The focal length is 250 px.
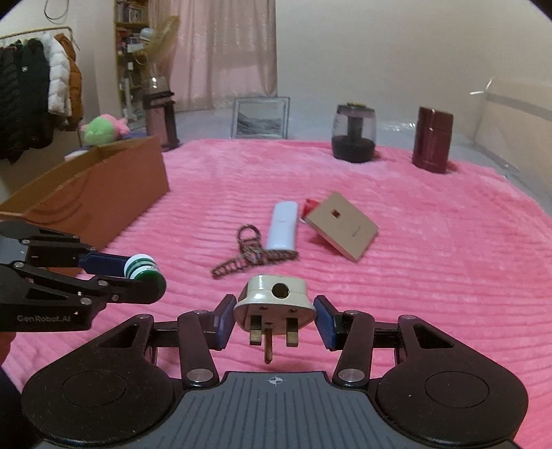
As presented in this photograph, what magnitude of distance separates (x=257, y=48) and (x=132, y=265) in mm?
2268

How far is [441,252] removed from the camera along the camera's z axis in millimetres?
328

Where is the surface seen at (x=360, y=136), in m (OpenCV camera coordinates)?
(0.230, -0.270, 0.628)

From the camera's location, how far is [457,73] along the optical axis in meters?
0.965

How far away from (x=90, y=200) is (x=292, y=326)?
1.188 feet

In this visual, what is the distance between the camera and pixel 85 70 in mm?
1277

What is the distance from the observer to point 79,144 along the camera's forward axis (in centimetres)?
150.1

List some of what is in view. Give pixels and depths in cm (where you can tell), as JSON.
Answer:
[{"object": "dark glass jar", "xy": [354, 136]}, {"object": "tan square plate", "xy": [342, 230], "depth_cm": 34.1}, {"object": "brown hair clip", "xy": [252, 257], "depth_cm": 32.4}, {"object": "cream three-pin plug", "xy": [273, 299], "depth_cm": 11.6}, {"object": "open cardboard box", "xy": [97, 193], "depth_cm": 33.0}, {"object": "maroon flask", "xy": [433, 138], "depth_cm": 58.0}]

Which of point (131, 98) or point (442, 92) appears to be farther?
point (131, 98)

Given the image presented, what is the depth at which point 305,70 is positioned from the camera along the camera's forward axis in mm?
1200

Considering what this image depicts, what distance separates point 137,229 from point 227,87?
2.079 metres

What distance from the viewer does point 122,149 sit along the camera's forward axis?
1.612 feet

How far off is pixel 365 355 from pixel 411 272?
0.917 ft

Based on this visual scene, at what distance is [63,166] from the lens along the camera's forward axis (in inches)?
16.42

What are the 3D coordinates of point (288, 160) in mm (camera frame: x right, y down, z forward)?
(37, -194, 636)

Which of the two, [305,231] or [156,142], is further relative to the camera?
[156,142]

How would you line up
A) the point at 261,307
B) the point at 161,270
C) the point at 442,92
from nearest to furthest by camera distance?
1. the point at 261,307
2. the point at 161,270
3. the point at 442,92

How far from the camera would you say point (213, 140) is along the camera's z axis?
2.787 ft
